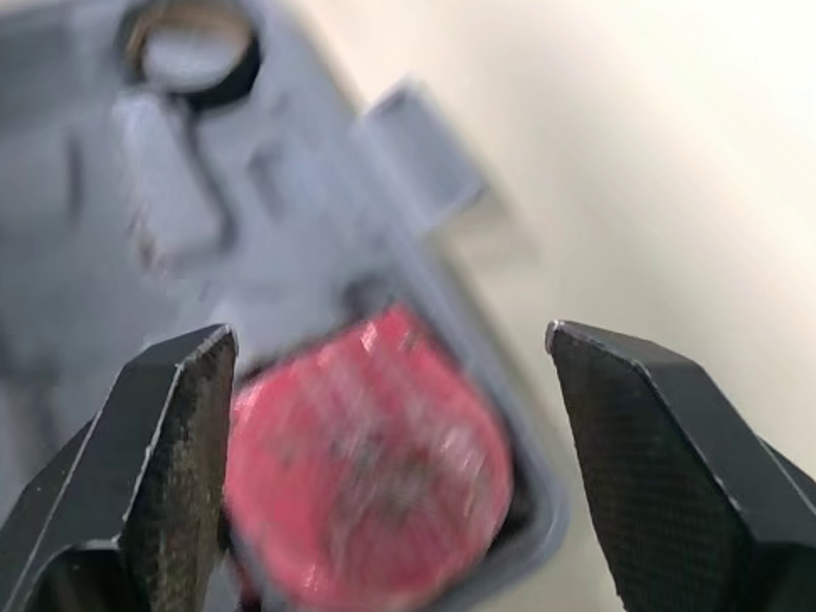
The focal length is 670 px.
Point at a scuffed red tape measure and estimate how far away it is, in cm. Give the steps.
Location: (367, 491)
Opposite edges: (284, 363), (448, 585)
Size in pixels = √((448 − 284)² + (585 − 363)²) = 276 px
Actual size ≈ 5.7 cm
Distance = focal length × actual size / size in pixels = 670 × 5.7 / 276 = 13.8 cm
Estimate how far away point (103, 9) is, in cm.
19.3
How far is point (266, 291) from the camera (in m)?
0.167
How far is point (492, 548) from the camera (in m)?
0.139
